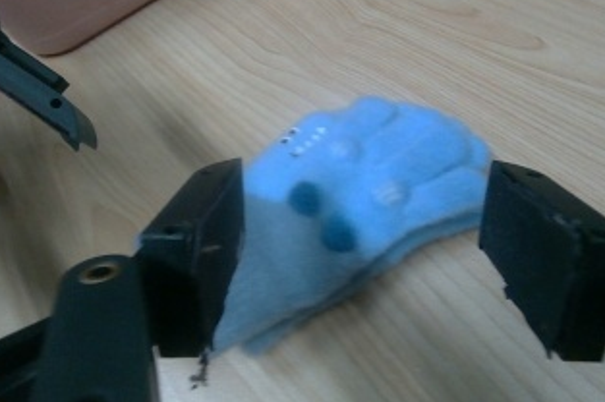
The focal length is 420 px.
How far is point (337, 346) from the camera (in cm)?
15.6
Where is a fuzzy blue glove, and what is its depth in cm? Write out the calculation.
Pixel: (364, 186)
Endpoints: (285, 138), (369, 280)
Apparent size = √((369 − 285)² + (280 − 138)²) = 165 px
Real size ≈ 7.1 cm
Depth = focal length × real size / apparent size = 420 × 7.1 / 165 = 18.1 cm
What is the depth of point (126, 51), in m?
0.28
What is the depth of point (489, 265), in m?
0.16
